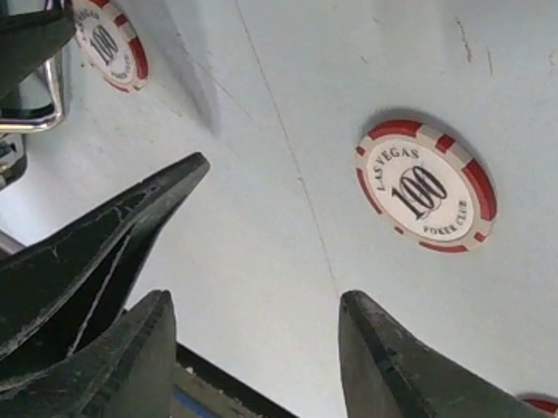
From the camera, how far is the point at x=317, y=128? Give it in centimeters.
approx. 18.9 cm
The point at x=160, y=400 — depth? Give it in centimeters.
approx. 12.5 cm
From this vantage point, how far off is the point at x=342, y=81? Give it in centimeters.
approx. 17.1 cm
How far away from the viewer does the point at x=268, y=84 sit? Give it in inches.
approx. 7.6 in
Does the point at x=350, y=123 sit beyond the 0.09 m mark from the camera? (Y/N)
Y
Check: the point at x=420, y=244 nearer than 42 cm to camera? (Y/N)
Y
